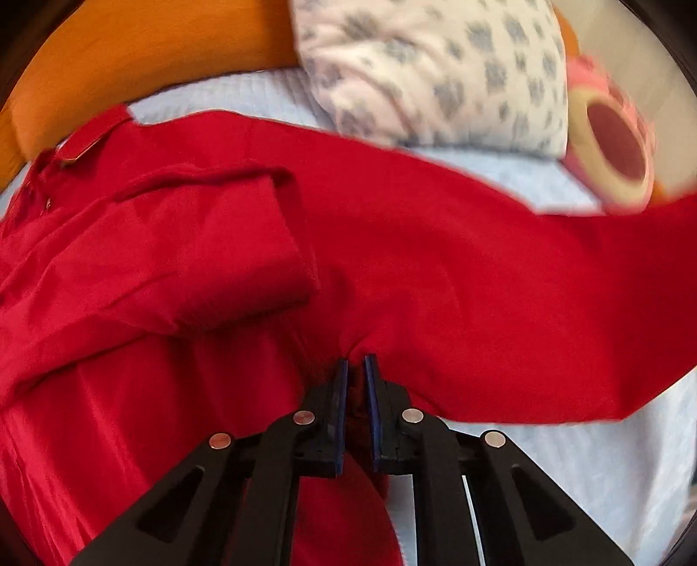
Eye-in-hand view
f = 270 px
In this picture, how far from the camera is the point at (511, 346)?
Looks like 131 mm.

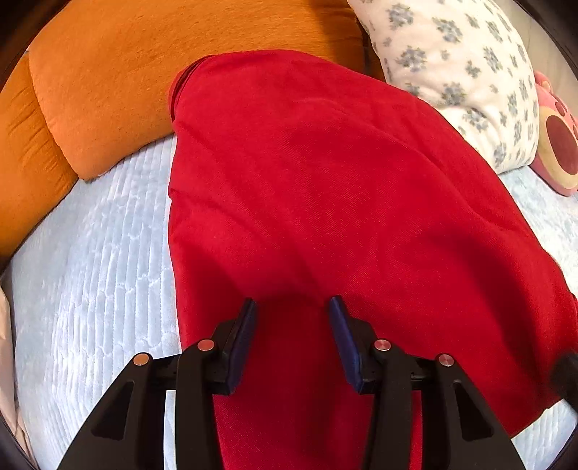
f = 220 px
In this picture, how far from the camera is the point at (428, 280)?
Looks like 108 mm.

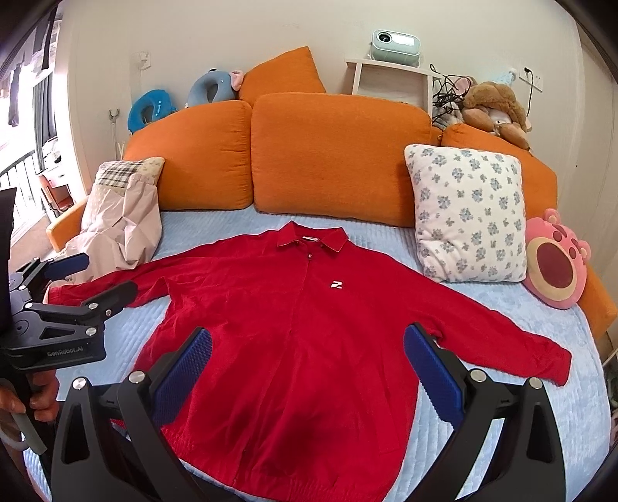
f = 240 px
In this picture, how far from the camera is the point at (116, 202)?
Looks like 591 mm.

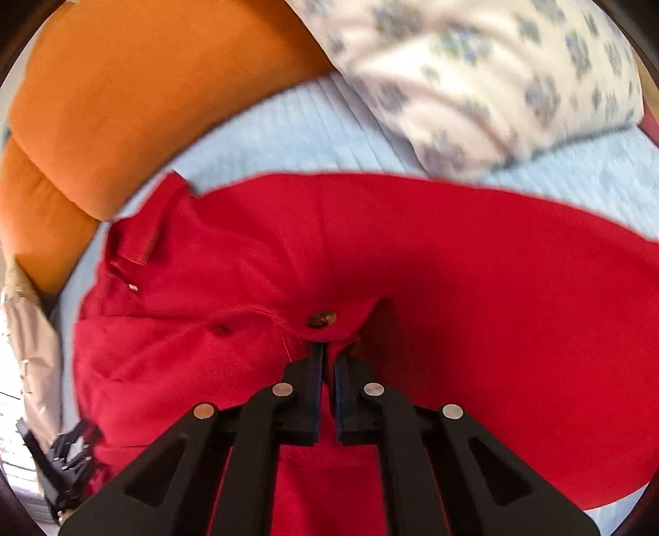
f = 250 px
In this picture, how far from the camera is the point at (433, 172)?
Looks like 162 mm.

